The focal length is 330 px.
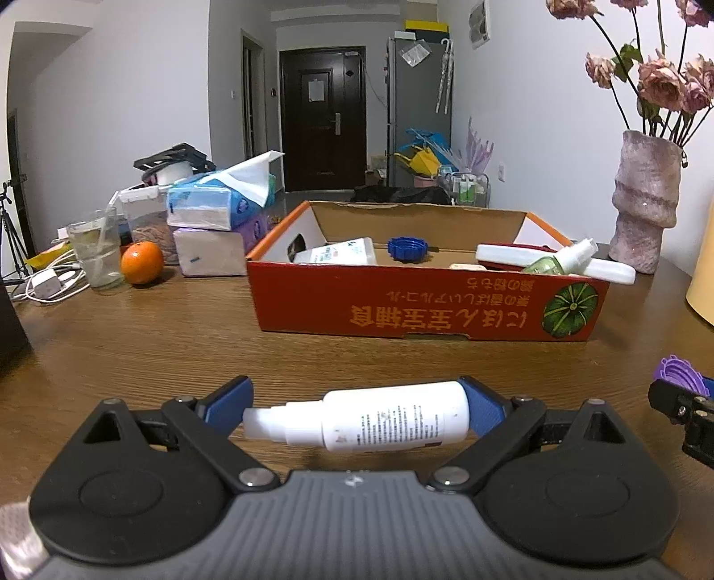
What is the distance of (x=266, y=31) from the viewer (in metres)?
3.082

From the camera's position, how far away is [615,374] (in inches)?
8.89

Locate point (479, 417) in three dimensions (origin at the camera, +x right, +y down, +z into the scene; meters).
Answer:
(0.048, 0.046, 0.117)

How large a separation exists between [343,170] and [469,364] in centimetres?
455.0

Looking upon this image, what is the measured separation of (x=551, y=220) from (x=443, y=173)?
3.605ft

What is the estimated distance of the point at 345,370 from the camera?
0.832 ft

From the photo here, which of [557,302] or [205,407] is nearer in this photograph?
[205,407]

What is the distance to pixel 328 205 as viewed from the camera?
0.457m

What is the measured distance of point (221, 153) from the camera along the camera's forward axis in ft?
8.118

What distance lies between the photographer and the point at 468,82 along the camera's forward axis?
197.2 centimetres

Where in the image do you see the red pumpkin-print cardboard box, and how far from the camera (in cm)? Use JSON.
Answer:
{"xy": [429, 308], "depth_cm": 26.7}

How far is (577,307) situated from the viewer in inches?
9.94

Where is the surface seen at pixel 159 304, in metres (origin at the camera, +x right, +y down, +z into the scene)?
(-0.230, 0.009, 0.343)

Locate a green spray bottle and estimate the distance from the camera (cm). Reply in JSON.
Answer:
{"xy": [562, 259], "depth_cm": 24.2}

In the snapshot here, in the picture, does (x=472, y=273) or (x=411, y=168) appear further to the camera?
(x=411, y=168)

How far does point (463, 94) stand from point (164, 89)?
7.794ft

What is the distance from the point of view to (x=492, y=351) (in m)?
0.268

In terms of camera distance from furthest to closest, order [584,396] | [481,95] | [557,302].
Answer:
[481,95] > [557,302] > [584,396]

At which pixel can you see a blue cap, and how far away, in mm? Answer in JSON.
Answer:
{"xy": [407, 246], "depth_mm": 451}

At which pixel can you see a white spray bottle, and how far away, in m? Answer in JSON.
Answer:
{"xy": [362, 424], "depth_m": 0.123}

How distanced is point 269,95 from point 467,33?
2702mm
